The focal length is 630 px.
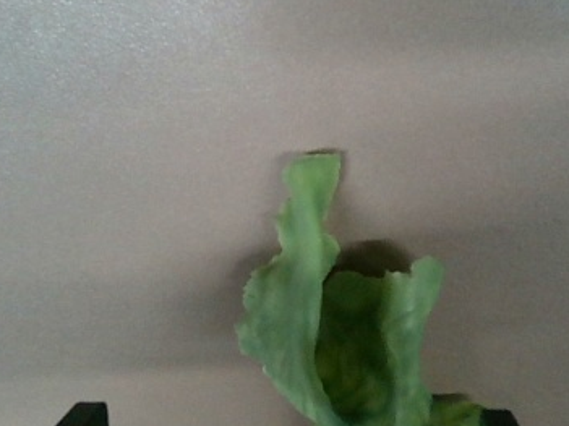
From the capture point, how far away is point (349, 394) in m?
0.189

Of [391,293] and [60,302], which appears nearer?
[391,293]

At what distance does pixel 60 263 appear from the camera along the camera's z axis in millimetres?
214

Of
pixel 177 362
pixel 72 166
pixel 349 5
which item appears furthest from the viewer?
pixel 177 362

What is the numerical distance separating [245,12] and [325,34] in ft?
0.078

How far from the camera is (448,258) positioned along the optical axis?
20.4 centimetres

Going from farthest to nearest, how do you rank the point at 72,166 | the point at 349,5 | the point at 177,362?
the point at 177,362, the point at 72,166, the point at 349,5

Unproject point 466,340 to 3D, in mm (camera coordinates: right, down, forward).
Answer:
(63, 44, 214)

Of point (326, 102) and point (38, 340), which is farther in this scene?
point (38, 340)

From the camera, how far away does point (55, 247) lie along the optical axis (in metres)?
0.212

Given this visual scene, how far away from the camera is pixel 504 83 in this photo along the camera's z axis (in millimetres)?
183

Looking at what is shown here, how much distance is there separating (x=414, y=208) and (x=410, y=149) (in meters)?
0.019

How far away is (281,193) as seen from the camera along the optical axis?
7.91 inches

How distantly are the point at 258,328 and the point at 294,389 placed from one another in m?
0.021

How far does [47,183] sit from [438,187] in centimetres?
12.4

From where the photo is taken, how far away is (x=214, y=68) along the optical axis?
0.189 m

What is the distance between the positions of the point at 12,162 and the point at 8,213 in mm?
17

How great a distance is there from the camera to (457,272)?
8.09 inches

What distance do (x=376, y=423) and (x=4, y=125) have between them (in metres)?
0.145

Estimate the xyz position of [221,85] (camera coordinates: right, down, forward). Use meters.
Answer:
(-0.019, -0.039, 0.190)

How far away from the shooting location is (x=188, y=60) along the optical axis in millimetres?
189

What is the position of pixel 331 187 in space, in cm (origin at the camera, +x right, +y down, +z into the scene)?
(1.4, -0.8, 19.0)

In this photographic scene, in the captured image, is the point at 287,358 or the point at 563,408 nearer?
the point at 287,358
